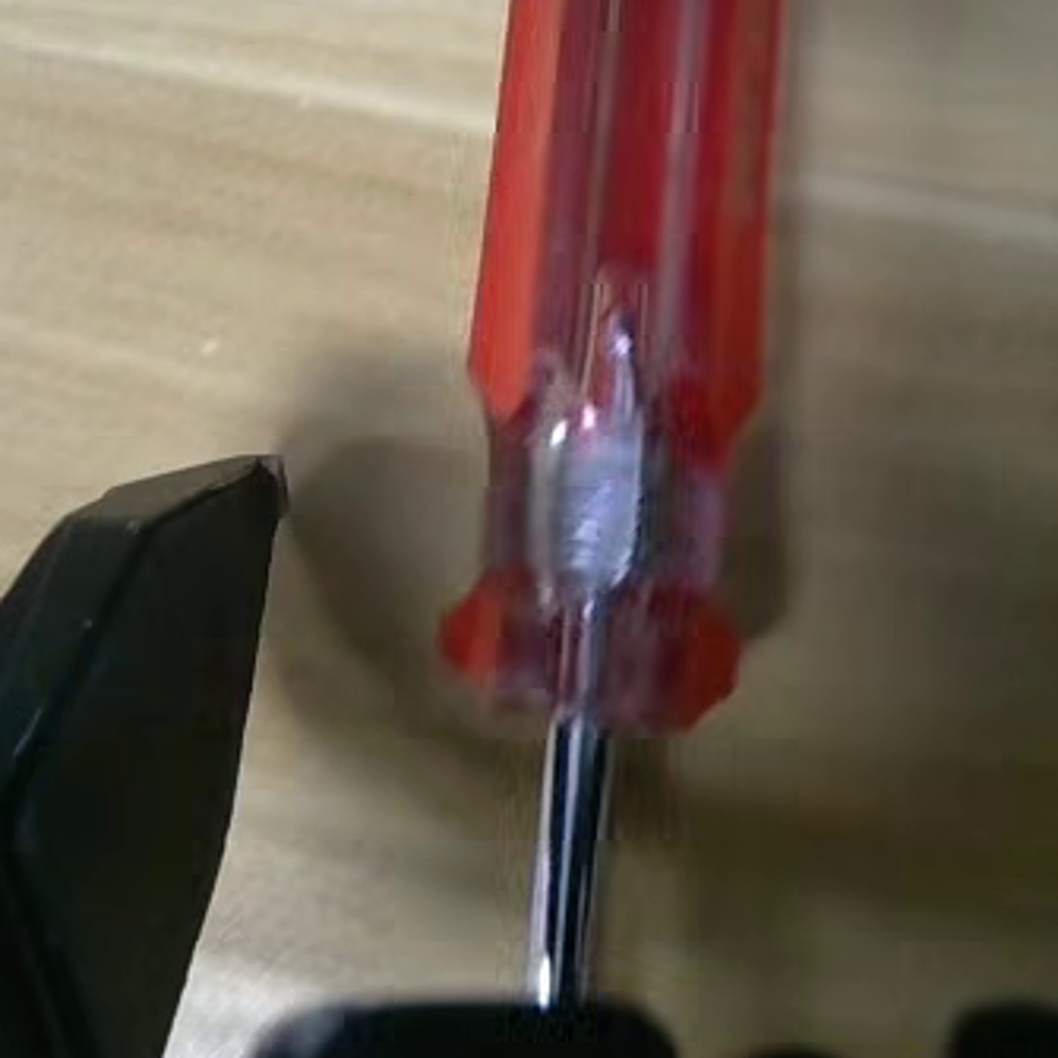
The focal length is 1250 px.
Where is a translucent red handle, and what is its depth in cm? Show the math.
Location: (633, 257)
Endpoints: (495, 189), (769, 213)
Size in pixels = sqrt((769 - 495)^2 + (213 - 189)^2) = 275 px
Physical size ≈ 2.3 cm
Depth = focal length * physical size / size in pixels = 1250 * 2.3 / 275 = 10.5 cm
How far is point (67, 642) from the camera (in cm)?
6.9
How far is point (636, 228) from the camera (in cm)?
9.9
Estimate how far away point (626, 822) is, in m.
0.102
